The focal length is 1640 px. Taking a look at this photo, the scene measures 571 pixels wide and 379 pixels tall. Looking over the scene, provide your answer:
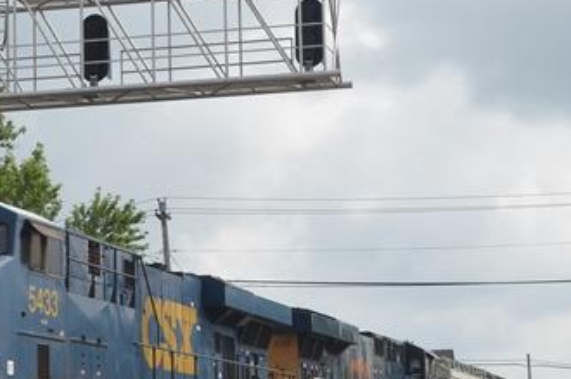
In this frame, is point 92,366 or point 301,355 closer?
point 92,366

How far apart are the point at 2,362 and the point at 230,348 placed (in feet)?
32.0

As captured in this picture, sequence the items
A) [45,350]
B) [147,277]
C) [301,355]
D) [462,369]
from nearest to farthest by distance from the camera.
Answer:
[45,350] → [147,277] → [301,355] → [462,369]

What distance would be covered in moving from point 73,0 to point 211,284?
546 cm

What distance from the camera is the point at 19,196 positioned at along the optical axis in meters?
46.3

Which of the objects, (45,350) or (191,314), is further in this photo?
(191,314)

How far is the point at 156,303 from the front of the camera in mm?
24725

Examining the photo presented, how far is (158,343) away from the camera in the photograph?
24377mm

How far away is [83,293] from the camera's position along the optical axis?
2184 cm

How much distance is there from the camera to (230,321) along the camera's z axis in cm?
2847

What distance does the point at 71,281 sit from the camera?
2145 centimetres

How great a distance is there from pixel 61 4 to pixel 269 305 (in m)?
6.62

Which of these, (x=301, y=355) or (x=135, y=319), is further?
(x=301, y=355)

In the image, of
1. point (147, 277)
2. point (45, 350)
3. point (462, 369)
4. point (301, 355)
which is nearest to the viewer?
point (45, 350)

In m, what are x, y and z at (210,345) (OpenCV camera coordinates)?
(-1.26, 2.60, 27.35)

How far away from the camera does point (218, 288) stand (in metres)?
27.3

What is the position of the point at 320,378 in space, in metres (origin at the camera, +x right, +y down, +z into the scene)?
(0.70, 3.74, 32.49)

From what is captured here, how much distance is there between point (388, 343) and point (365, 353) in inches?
120

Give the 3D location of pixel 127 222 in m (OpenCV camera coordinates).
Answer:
(-5.26, 1.09, 54.29)

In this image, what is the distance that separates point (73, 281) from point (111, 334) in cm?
135

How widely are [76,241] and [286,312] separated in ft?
32.0

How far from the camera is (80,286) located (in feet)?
71.4

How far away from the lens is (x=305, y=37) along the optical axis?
86.6ft
